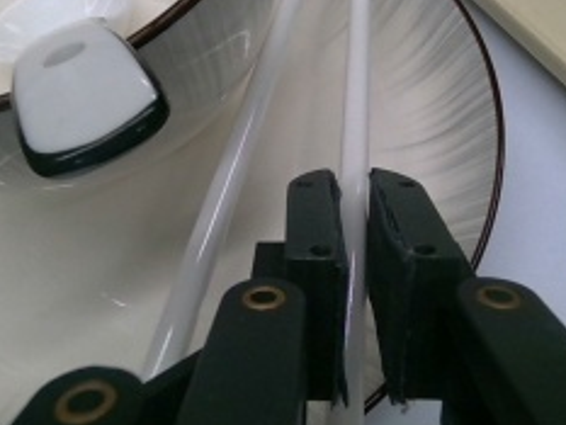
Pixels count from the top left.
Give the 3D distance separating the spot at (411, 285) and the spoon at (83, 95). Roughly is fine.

5 centimetres

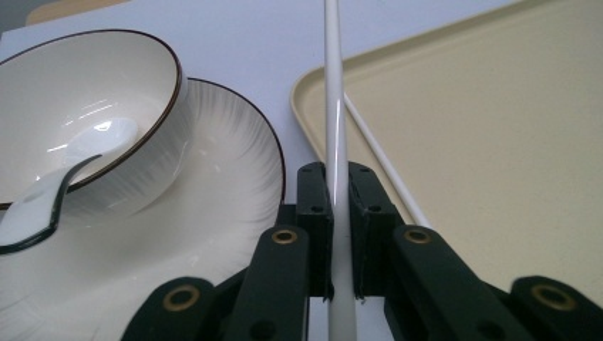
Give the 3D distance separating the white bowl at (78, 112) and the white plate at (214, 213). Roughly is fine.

10 centimetres

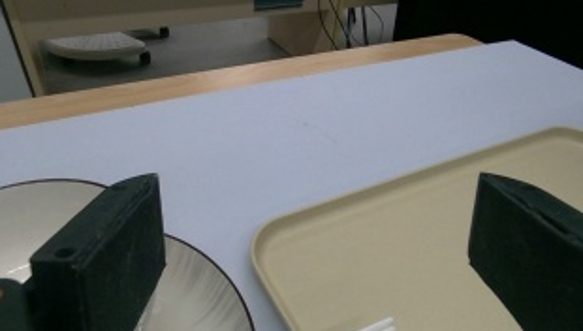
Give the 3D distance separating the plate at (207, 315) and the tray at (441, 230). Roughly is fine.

18 centimetres

